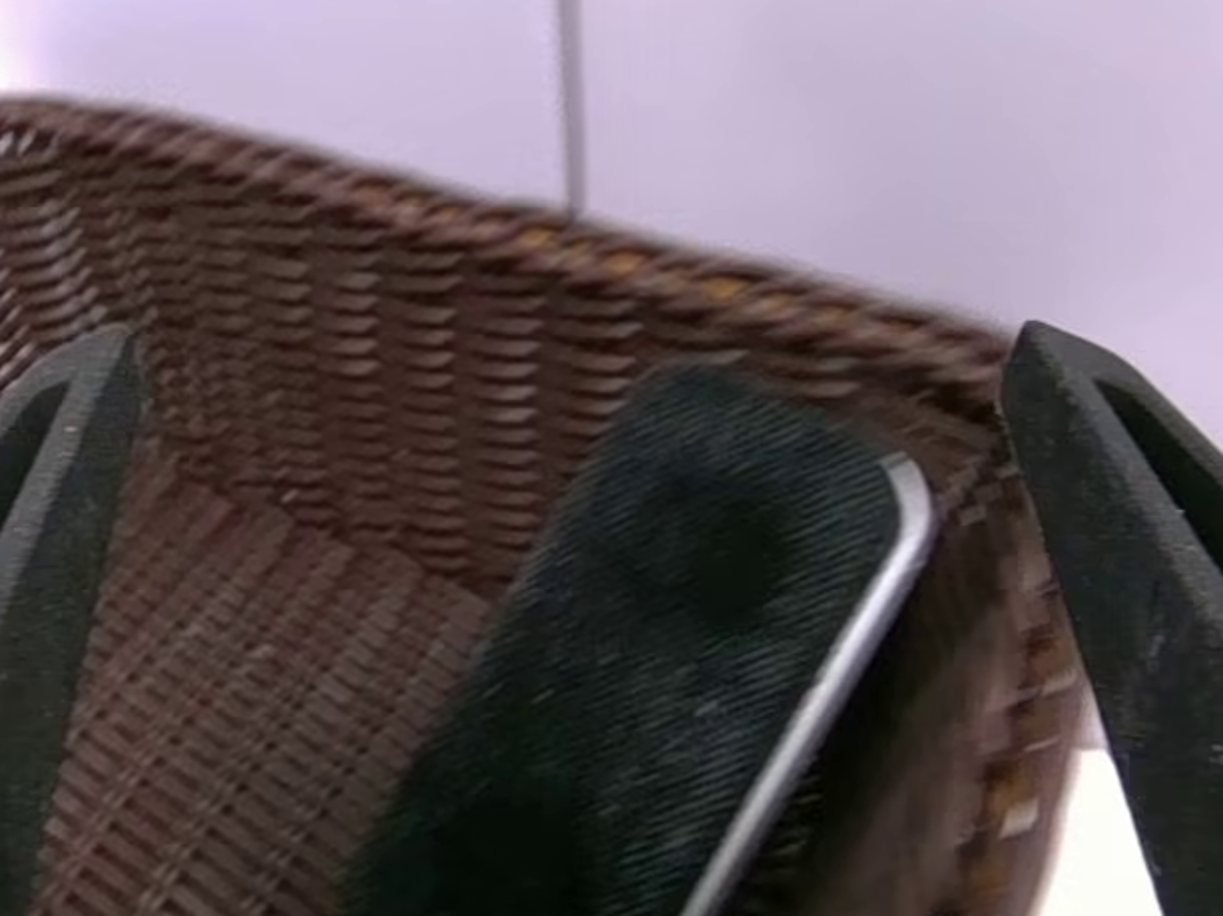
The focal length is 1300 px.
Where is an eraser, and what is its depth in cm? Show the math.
Pixel: (646, 733)
Edges: (481, 649), (773, 820)
Span in pixels = √((773 - 481)² + (820 - 649)²) = 338 px
Physical span ≈ 6.0 cm
Distance = focal length × physical span / span in pixels = 1300 × 6.0 / 338 = 23.1 cm
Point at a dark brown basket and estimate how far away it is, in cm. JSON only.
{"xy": [365, 206], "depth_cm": 28.5}
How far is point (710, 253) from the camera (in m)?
0.257
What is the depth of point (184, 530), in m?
0.355
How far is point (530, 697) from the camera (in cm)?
23.4
